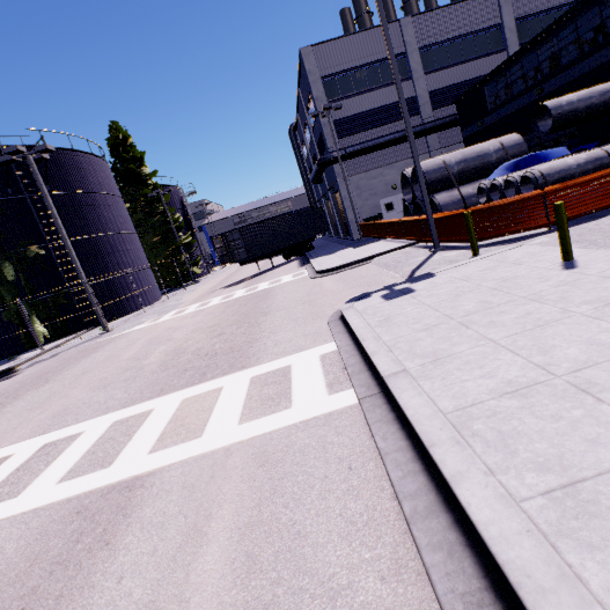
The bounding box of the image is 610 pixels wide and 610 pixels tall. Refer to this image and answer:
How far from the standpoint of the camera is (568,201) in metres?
11.2

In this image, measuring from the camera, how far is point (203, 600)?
2951mm

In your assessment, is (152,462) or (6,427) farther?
(6,427)

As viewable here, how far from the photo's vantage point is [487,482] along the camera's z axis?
2722 millimetres

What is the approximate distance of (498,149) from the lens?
60.3 feet

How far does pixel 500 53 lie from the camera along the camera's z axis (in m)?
28.7

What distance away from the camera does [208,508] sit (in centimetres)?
398

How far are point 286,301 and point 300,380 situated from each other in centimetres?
787

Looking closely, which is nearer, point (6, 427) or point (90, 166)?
point (6, 427)

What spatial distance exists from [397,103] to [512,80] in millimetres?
10413

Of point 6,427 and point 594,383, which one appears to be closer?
point 594,383

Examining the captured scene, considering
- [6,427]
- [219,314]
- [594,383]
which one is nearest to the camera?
[594,383]

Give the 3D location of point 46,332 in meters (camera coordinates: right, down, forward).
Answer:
(-15.27, 1.63, 22.94)

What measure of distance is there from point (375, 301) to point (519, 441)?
6.03 metres

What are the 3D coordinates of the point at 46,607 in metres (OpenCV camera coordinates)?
(-2.27, 2.67, 3.44)

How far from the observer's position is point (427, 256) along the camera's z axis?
13407mm

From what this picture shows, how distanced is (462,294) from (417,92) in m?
27.9

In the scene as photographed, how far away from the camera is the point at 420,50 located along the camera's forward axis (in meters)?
28.5

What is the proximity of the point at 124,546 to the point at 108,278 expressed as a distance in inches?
1058

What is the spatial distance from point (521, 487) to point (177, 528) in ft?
10.6

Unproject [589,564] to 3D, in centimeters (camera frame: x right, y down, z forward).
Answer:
(159, 144, 199)

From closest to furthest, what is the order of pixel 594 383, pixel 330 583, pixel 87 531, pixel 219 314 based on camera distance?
pixel 330 583
pixel 594 383
pixel 87 531
pixel 219 314

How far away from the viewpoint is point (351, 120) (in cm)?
2937
